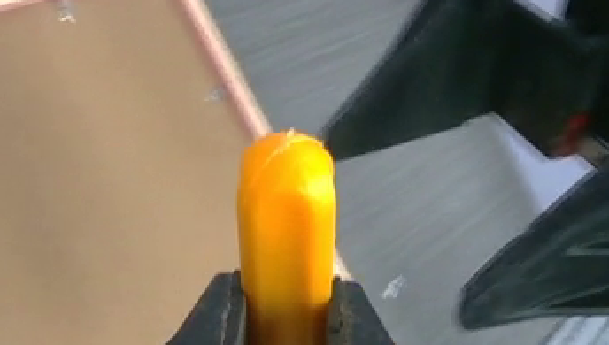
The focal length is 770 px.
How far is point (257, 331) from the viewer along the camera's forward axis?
12.9 centimetres

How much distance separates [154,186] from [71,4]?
0.487 ft

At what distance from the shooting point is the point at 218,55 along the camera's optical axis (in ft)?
2.08

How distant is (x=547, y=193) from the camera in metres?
0.91

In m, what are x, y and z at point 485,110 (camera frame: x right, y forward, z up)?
(0.073, 0.311, 0.025)

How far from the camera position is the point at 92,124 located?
54.7 centimetres

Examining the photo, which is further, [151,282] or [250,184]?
[151,282]

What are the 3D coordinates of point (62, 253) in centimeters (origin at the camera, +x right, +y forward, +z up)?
(-16.0, 50.1, -5.4)

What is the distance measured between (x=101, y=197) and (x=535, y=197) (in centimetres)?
55.2

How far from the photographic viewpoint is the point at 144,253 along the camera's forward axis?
0.54m

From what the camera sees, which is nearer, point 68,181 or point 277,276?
point 277,276

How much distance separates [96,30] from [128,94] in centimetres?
5.3

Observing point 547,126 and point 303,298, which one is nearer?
point 303,298

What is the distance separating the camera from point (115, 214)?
535 millimetres

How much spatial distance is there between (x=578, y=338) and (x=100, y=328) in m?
0.58

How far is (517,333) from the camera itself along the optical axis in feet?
2.62

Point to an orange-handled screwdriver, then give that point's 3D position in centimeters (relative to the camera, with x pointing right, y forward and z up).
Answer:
(287, 278), at (-0.3, 12.2, -1.7)

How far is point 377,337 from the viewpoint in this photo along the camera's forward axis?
105mm
